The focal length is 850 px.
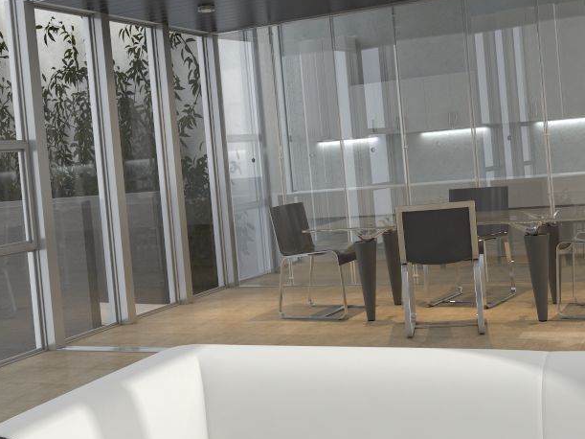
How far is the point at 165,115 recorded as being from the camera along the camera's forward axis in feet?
26.8

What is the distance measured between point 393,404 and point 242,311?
5203 mm

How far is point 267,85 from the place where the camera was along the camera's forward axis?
8.65m

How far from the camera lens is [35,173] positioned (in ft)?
21.5

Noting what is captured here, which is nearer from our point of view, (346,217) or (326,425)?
(326,425)

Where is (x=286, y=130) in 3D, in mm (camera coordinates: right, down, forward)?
(-58, -903, 8617)

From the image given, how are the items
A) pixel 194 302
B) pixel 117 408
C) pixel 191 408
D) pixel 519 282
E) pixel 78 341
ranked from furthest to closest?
pixel 194 302, pixel 519 282, pixel 78 341, pixel 191 408, pixel 117 408

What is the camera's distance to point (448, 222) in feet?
18.9

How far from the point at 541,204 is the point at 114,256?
3809mm

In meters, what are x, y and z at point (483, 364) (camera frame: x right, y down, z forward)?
(0.53, 0.40, 2.36)

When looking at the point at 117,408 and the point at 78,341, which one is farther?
the point at 78,341

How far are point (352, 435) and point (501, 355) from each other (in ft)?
1.58

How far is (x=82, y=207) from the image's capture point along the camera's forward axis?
714cm

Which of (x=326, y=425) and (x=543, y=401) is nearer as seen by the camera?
(x=543, y=401)

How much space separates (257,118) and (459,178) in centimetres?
221

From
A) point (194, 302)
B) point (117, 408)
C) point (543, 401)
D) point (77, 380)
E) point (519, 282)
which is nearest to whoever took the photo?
point (543, 401)

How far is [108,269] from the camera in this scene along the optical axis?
7.41 m

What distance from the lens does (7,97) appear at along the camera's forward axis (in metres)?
6.42

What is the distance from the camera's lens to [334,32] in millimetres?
8325

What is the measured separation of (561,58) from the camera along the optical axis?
24.2 feet

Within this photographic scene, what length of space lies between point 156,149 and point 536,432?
6.30m

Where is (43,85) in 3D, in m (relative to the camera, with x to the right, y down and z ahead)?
(-1.98, -1.06, 6.77)

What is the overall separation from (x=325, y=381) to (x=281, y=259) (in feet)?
20.6
